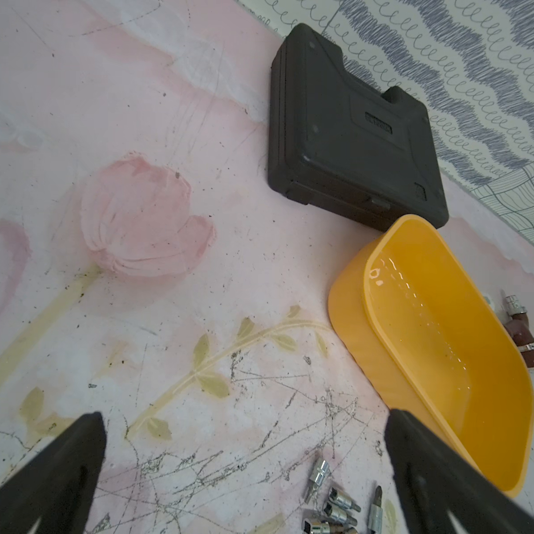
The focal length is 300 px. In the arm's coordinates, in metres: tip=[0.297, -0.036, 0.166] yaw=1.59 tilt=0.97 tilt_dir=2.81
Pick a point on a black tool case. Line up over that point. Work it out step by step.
Black tool case: at (353, 158)
Going straight down, the gripper lands at: (154, 415)
Gap right in the image: about 0.160 m
Gap up in the image: about 0.221 m
Image right, in the arm's axes = (cos(yaw), sin(yaw)) = (cos(1.59), sin(1.59)) = (-0.019, 1.000)
Image up, in the arm's axes = (-sin(yaw), cos(yaw)) = (-1.000, -0.019)
Move = gap right * image right + gap up * image up = 0.160 * (-0.019, 1.000) + 0.221 * (-1.000, -0.019) = (-0.224, 0.156) m
Target = tip + move = (0.297, -0.036) + (-0.224, 0.156) = (0.073, 0.120) m
Length of the move = sqrt((-0.224)^2 + 0.156^2) = 0.273 m
Lined up before moving (within 0.02 m)? 0.273 >= 0.02, so no
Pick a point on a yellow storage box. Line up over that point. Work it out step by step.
Yellow storage box: at (418, 327)
Going straight down, the gripper lands at: (154, 415)
Gap right in the image: about 0.313 m
Gap up in the image: about 0.086 m
Image right, in the arm's axes = (cos(yaw), sin(yaw)) = (cos(1.59), sin(1.59)) = (-0.019, 1.000)
Image up, in the arm's axes = (-sin(yaw), cos(yaw)) = (-1.000, -0.019)
Move = gap right * image right + gap up * image up = 0.313 * (-0.019, 1.000) + 0.086 * (-1.000, -0.019) = (-0.092, 0.311) m
Target = tip + move = (0.297, -0.036) + (-0.092, 0.311) = (0.205, 0.275) m
Length of the move = sqrt((-0.092)^2 + 0.311^2) = 0.324 m
Lined up before moving (within 0.02 m)? 0.324 >= 0.02, so no
